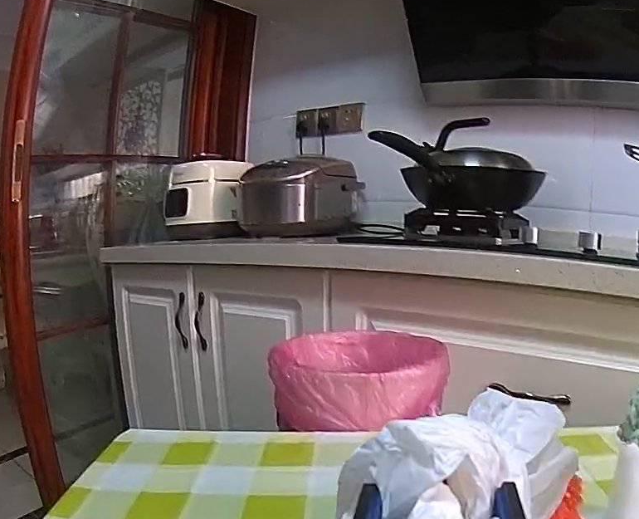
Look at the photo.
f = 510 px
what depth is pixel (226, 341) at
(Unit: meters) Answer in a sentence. The camera is separated from pixel (226, 341) by 1.10 m.
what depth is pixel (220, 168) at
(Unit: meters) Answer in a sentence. The camera is separated from pixel (220, 168) by 1.45 m.
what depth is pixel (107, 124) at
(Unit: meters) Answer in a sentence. The camera is separated from pixel (107, 124) by 1.52 m.
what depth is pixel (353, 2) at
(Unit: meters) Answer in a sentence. The camera is separated from pixel (353, 2) by 1.54 m.
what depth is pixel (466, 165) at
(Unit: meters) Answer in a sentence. The camera is separated from pixel (466, 165) by 0.92 m.
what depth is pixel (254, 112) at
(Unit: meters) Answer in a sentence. The camera is separated from pixel (254, 112) by 1.80 m.
